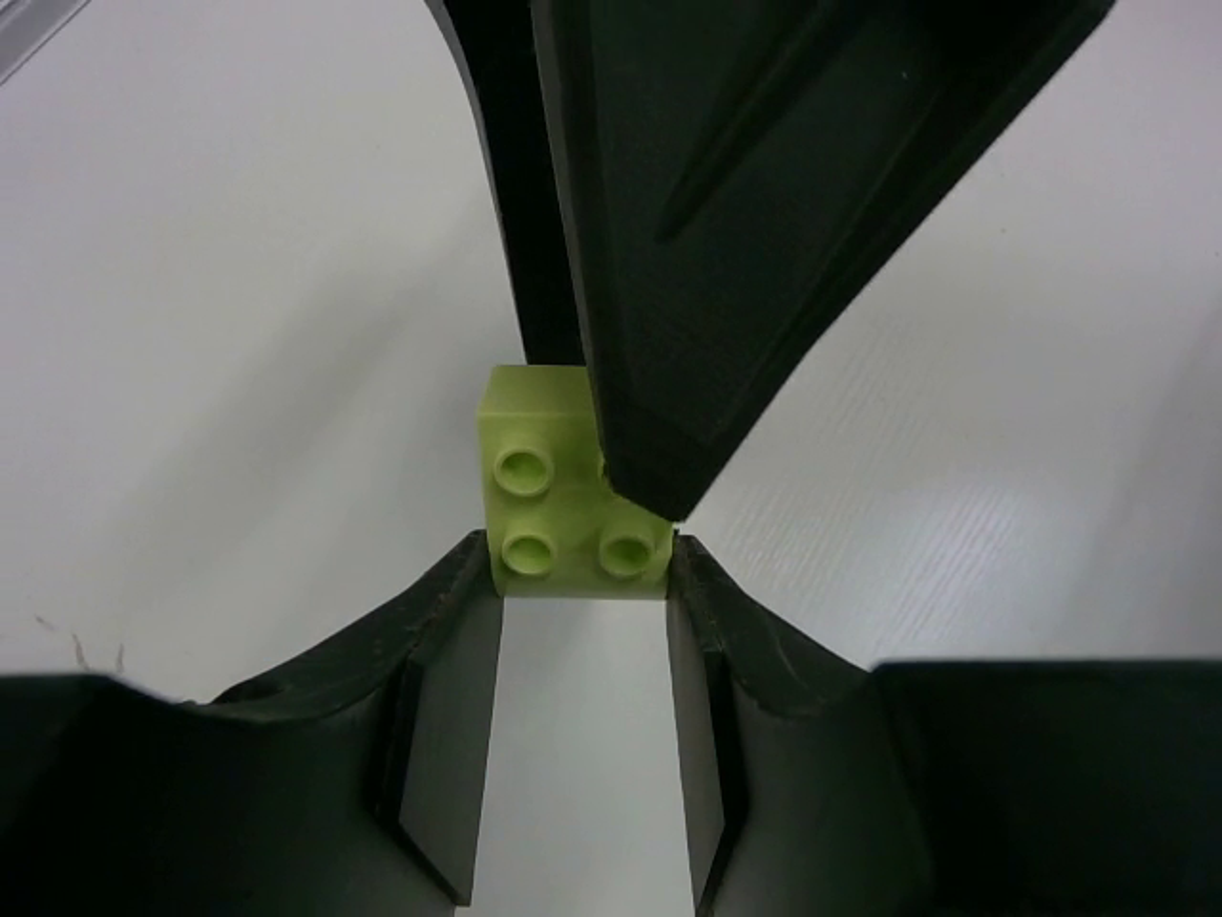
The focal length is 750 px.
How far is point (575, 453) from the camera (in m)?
0.117
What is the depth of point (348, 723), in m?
0.063
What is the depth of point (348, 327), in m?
0.359
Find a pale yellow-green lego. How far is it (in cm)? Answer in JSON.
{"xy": [554, 488], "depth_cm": 11.9}
